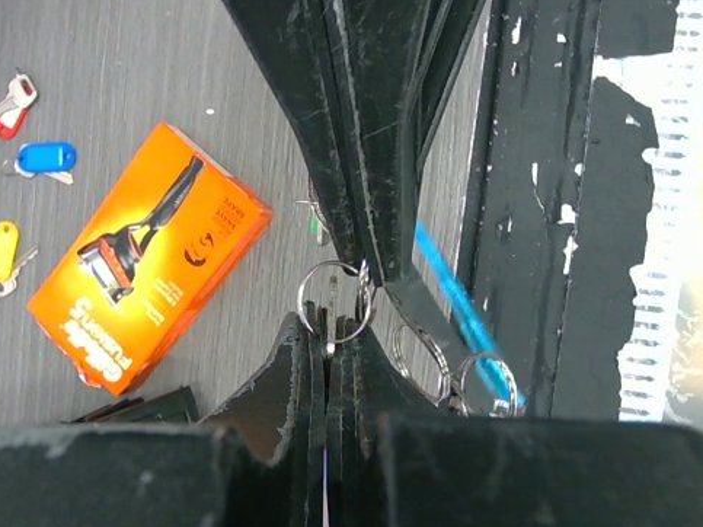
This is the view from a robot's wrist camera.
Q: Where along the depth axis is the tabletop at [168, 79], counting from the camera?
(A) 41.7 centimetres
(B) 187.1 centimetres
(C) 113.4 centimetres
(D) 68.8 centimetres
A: (A) 41.7 centimetres
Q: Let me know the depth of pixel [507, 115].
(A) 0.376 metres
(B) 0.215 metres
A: (A) 0.376 metres
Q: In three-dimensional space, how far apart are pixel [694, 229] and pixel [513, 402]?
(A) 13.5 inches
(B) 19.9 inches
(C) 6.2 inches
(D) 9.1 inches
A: (C) 6.2 inches
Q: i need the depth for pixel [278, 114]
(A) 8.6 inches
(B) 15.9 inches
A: (B) 15.9 inches
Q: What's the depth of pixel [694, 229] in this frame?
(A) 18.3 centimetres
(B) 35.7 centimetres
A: (B) 35.7 centimetres
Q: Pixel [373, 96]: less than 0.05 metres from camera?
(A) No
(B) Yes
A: (A) No
